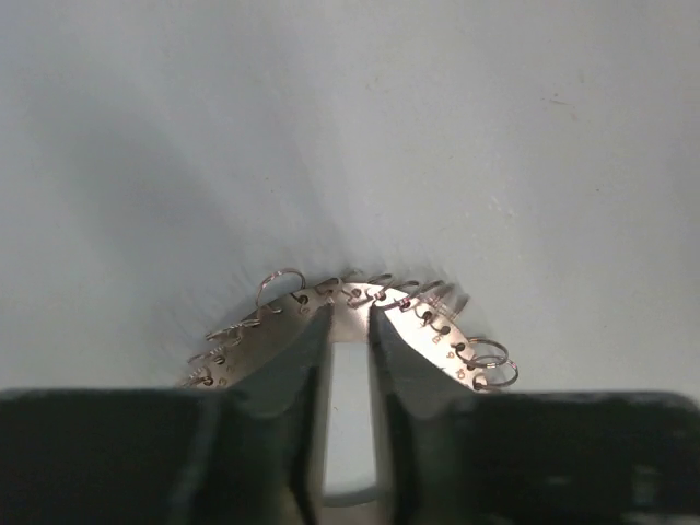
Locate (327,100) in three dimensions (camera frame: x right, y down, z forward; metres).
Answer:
(-0.010, -0.065, 0.166)

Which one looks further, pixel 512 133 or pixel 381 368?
pixel 512 133

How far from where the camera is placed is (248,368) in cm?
18.4

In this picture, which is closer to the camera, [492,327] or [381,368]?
[381,368]

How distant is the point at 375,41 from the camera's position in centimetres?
16.3

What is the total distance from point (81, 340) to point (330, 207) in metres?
0.12

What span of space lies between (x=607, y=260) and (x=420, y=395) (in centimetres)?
16.1

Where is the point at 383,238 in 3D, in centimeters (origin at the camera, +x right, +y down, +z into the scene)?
(1.2, -1.1, 18.2)

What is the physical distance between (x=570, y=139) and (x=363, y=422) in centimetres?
15.6

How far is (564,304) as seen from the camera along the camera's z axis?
0.20m

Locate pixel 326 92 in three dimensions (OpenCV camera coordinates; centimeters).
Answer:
(-1.1, -6.7, 16.6)

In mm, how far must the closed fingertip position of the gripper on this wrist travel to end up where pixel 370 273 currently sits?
38

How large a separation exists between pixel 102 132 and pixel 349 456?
0.18 meters

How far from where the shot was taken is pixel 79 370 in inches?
7.13

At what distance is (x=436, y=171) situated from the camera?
0.582 ft

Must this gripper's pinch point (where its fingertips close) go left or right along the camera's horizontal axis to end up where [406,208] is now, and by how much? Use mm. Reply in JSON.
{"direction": "right", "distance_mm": 24}

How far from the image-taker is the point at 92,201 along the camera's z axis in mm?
166

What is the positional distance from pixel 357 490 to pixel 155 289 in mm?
135

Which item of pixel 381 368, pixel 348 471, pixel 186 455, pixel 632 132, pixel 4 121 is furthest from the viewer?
pixel 348 471

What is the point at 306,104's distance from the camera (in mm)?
166

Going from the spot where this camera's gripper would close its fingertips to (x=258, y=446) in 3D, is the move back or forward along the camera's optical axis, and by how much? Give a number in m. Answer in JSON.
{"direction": "back", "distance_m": 0.102}

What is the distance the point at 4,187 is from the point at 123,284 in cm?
5.5

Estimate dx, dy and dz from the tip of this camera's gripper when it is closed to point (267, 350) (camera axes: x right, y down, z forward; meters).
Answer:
(-0.035, 0.019, 0.034)

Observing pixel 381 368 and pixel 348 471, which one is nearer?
pixel 381 368

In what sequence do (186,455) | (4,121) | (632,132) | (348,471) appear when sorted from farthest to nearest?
(348,471) > (632,132) > (4,121) > (186,455)

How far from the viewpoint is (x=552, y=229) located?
18.9 cm

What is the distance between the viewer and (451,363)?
19.5 centimetres
